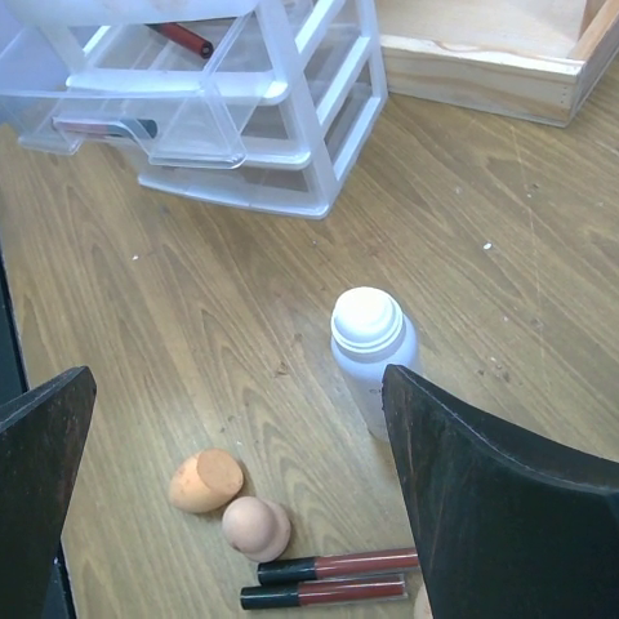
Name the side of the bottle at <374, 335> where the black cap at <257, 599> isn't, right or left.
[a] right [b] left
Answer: [a]
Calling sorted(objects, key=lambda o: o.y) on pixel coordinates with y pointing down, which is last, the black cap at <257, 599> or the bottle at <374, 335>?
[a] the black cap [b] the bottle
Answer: [a]
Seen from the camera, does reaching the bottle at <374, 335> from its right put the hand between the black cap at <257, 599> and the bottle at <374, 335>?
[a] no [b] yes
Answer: [a]
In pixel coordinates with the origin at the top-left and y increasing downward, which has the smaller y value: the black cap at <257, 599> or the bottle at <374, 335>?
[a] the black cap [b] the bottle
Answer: [b]
